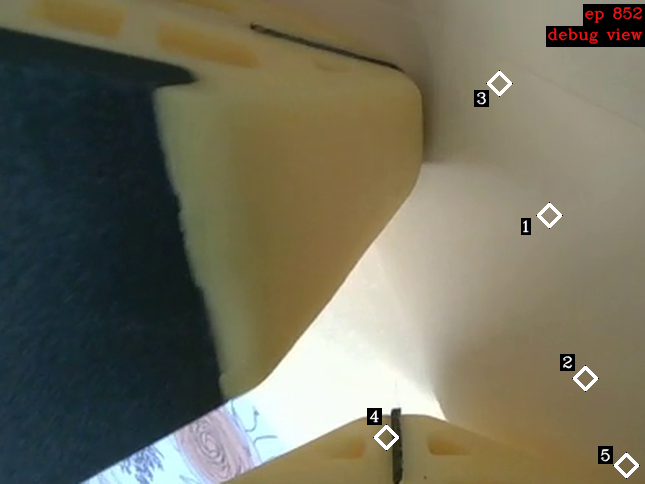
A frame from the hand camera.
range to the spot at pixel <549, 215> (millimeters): 76
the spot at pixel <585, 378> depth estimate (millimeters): 81
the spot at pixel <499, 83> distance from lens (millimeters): 74
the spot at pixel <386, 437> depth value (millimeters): 83
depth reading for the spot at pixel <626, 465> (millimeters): 82
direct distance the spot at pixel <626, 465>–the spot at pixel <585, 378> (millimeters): 13
